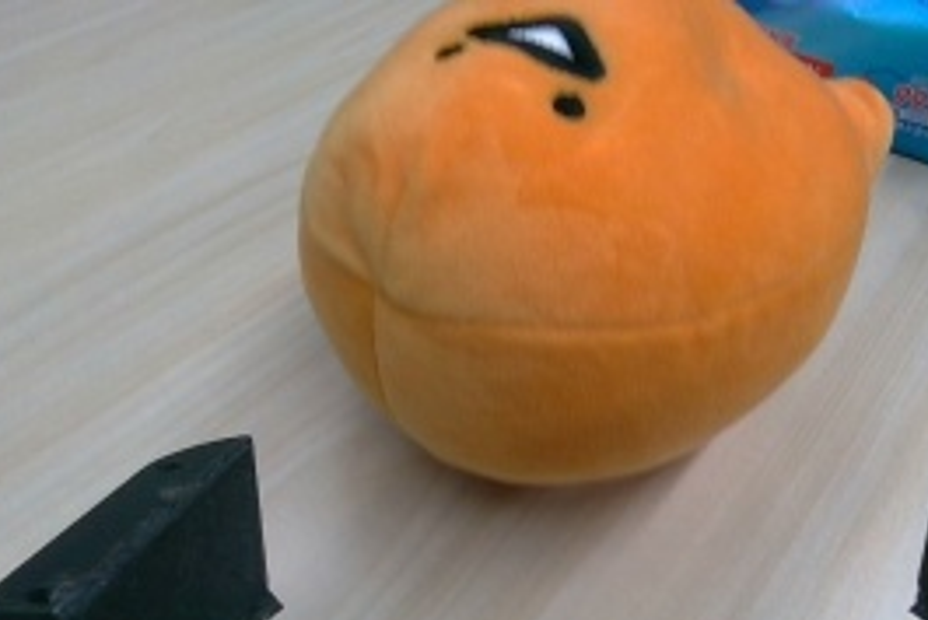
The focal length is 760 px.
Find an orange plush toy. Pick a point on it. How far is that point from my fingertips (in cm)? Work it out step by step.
Where the fingertips would meet: at (590, 471), depth: about 11.4 cm
Orange plush toy: at (590, 180), depth: about 12.9 cm
Forward = object depth - fingertip depth = 12.9 - 11.4 = 1.5 cm
Right of the fingertips: about 0.1 cm
Down from the fingertips: about -4.8 cm
Distance = sqrt(forward^2 + right^2 + down^2) = sqrt(1.5^2 + 0.1^2 + (-4.8)^2) = 5.0 cm
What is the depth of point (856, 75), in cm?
30.6
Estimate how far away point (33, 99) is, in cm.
30.7
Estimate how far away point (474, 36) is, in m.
0.138
